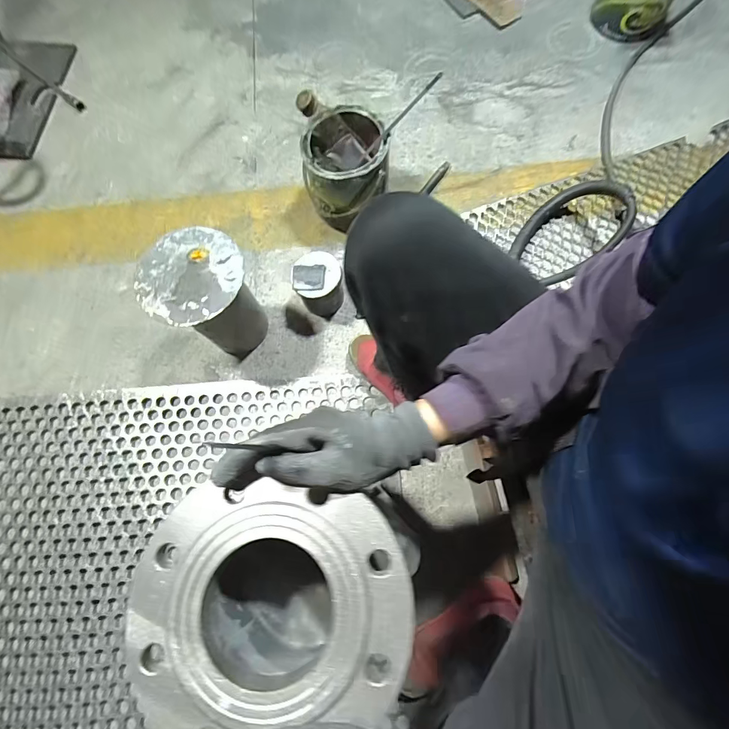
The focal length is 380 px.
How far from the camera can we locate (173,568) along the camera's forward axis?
29.4 cm

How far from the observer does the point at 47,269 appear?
2.576ft

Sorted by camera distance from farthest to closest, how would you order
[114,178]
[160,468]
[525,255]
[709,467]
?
[114,178]
[525,255]
[160,468]
[709,467]

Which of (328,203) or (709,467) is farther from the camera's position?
(328,203)

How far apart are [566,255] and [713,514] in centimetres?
67.6

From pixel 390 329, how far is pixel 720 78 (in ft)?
3.381

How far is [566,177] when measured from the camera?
0.778 metres

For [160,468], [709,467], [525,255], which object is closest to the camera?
[709,467]

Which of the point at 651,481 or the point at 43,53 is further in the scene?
the point at 43,53

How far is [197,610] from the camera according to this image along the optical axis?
0.936 feet

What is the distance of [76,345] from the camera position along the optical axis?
0.743 metres

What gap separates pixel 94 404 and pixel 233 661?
0.598 metres

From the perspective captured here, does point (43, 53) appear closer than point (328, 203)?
No

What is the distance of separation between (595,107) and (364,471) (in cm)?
94.4

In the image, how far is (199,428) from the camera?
2.248 feet

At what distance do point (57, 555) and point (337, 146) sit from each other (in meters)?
0.845

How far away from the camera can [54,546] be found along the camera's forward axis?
0.640 m

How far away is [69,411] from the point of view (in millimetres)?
705

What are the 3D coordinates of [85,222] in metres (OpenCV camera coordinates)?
(-0.585, -0.298, 0.794)

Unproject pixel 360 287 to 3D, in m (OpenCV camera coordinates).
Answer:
(-0.004, -0.070, 0.343)

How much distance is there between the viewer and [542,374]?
29.7 centimetres

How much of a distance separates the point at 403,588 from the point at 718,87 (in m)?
1.162

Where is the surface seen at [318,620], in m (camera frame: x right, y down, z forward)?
(-0.044, 0.247, 0.365)
